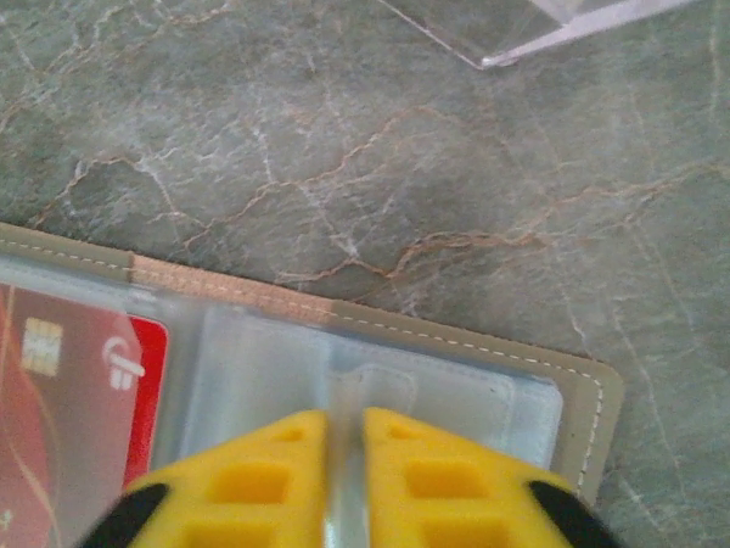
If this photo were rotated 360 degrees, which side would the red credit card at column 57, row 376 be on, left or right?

left

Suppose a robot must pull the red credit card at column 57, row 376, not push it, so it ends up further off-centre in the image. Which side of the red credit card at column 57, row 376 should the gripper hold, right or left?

left

